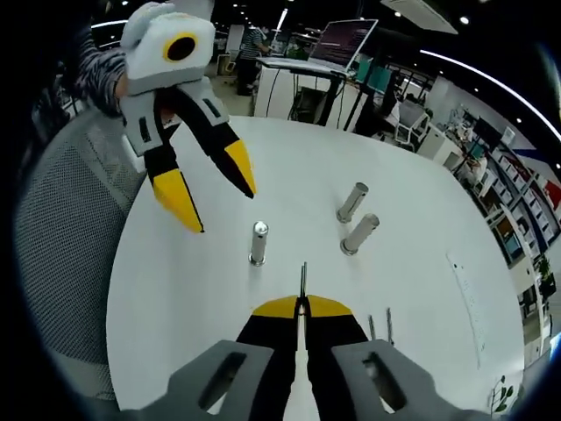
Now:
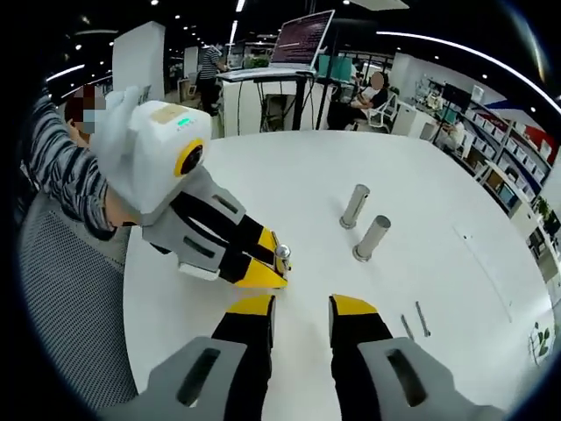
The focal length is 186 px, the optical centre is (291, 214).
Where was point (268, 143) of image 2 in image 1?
[290, 129]
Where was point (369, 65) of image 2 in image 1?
[409, 81]
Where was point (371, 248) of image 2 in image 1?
[357, 244]
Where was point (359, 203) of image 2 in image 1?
[356, 199]
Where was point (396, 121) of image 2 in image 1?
[423, 143]
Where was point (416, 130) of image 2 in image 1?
[441, 156]
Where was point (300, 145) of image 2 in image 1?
[319, 138]
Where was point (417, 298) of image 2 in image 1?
[390, 305]
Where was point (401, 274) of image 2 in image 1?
[381, 277]
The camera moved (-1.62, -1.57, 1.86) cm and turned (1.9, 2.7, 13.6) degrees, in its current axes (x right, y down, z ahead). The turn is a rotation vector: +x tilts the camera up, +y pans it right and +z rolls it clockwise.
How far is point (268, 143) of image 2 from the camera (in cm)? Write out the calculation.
In image 1: (290, 129)
Lens distortion: too large to triangulate
Estimated depth ≈ 41.7 cm
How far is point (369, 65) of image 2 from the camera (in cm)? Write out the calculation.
In image 1: (409, 81)
Lens distortion: too large to triangulate
Estimated depth ≈ 375.0 cm
